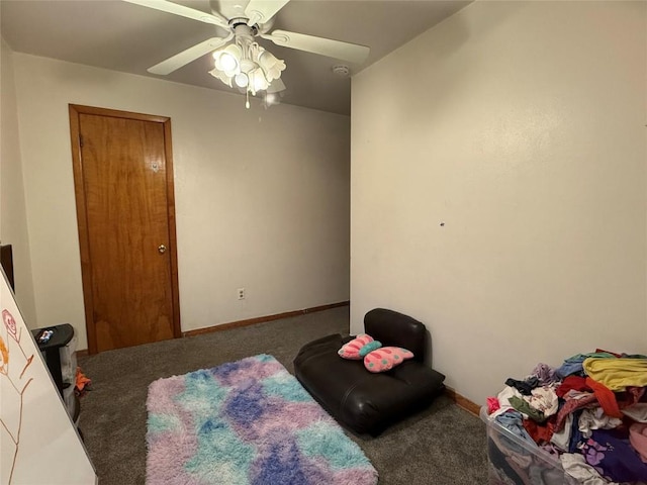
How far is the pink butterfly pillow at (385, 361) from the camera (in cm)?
216.4
